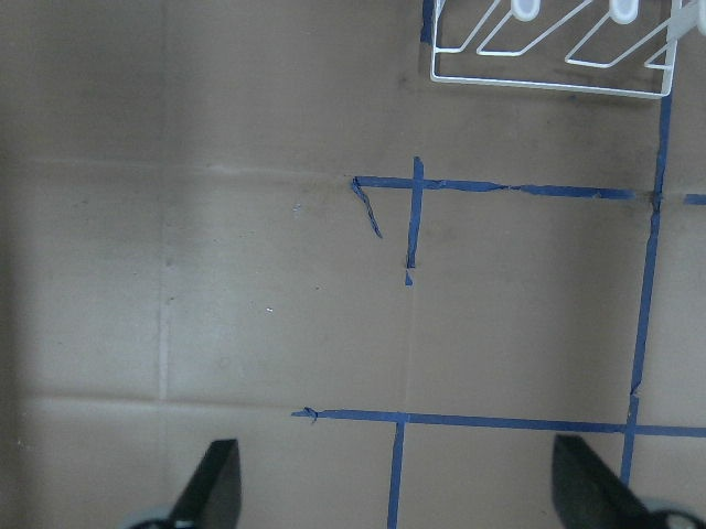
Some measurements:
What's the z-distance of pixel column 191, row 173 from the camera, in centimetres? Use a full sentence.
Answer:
Measured from the camera, pixel column 191, row 173 is 51 cm away.
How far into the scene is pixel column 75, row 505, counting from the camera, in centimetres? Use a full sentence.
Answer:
Seen from the camera, pixel column 75, row 505 lies at a depth of 54 cm.
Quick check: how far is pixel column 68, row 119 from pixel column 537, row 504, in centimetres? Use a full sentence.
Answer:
distance from pixel column 68, row 119 to pixel column 537, row 504 is roughly 62 cm
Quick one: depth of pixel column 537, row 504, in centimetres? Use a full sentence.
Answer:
The range from the camera to pixel column 537, row 504 is 54 cm.
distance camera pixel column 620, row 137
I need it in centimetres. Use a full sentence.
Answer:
The camera depth at pixel column 620, row 137 is 50 cm.
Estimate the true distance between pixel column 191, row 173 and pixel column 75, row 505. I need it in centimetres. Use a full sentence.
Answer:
The actual distance between pixel column 191, row 173 and pixel column 75, row 505 is close to 37 cm.
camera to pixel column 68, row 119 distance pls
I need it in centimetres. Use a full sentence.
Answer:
The depth of pixel column 68, row 119 is 50 cm.
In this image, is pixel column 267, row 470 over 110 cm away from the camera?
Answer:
No.
